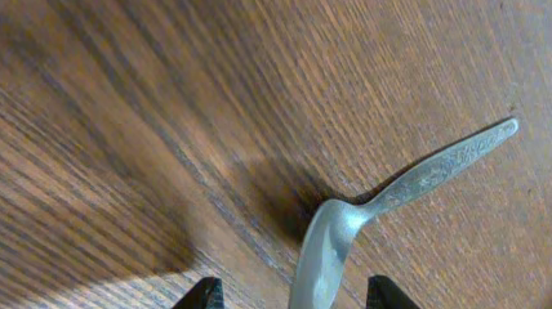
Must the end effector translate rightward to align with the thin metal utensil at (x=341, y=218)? Yep.
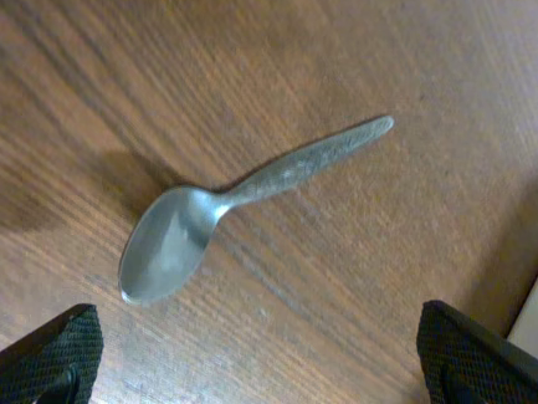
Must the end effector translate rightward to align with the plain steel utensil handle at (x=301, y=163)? Yep.
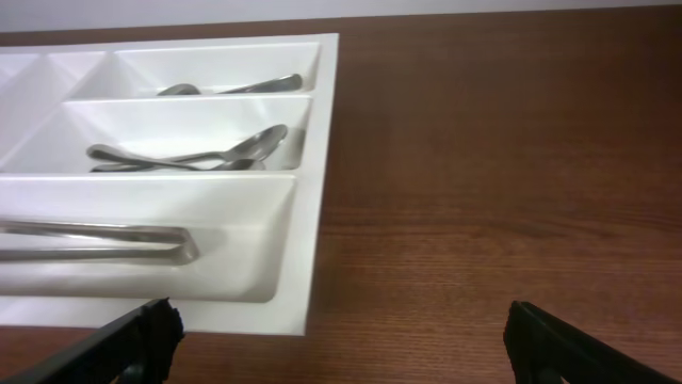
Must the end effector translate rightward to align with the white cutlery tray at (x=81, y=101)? Nope.
